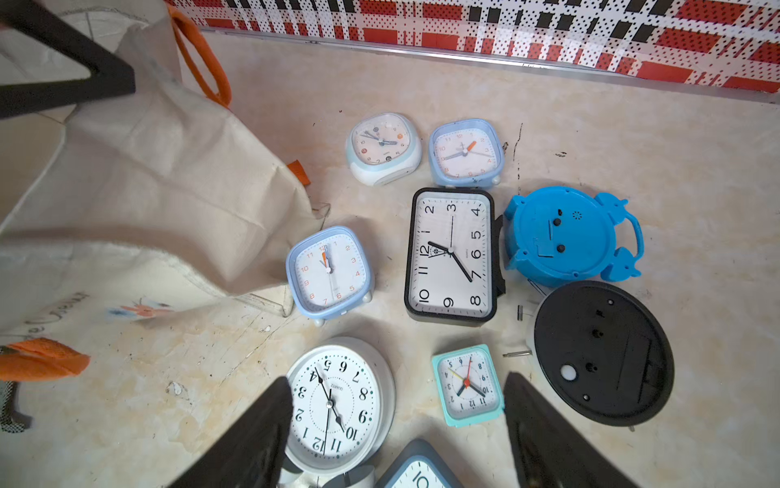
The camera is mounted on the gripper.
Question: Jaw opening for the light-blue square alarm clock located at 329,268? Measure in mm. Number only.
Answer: 91

